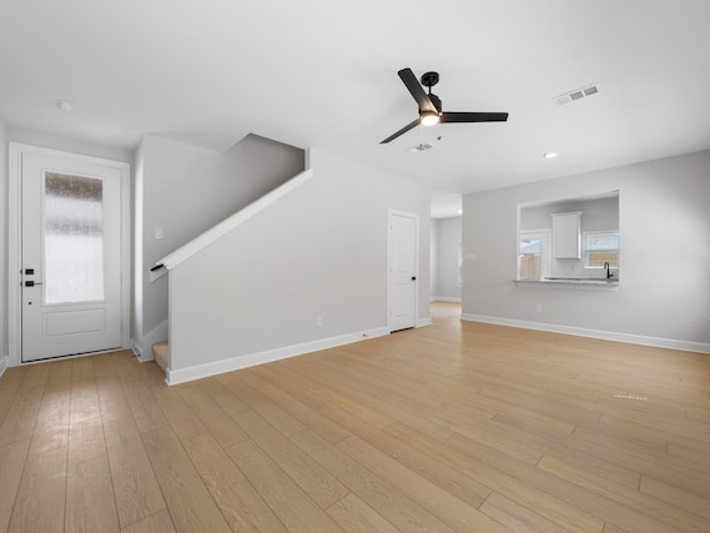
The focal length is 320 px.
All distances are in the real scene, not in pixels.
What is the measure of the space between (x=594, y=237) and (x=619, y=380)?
5.31m

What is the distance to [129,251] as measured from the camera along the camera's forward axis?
430 cm

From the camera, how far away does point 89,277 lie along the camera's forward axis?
4.09m

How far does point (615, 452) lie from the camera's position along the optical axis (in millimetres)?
1980

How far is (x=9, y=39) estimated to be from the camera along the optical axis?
2218 mm

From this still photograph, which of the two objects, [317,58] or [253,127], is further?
[253,127]

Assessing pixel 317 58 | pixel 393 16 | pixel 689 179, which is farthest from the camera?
pixel 689 179

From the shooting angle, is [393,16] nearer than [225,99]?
Yes

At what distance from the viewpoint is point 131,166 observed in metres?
4.33

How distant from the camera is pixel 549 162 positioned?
4.82m

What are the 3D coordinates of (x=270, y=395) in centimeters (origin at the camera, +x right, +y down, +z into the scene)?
(-76, 115, 286)

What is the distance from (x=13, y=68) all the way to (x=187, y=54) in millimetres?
1476

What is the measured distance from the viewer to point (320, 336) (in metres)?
4.42

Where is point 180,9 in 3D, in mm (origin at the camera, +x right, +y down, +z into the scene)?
(-1073, -1578, 1967)

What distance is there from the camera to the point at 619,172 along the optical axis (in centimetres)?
493

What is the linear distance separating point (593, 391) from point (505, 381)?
74 cm

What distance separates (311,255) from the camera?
4.33 metres

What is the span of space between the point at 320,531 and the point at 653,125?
16.0 ft

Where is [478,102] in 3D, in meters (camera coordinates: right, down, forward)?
(1.17, -1.55, 3.03)

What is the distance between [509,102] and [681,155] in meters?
3.38

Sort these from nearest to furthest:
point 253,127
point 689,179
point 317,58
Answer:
point 317,58 → point 253,127 → point 689,179

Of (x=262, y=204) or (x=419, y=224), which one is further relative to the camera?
(x=419, y=224)

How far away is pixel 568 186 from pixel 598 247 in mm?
2854
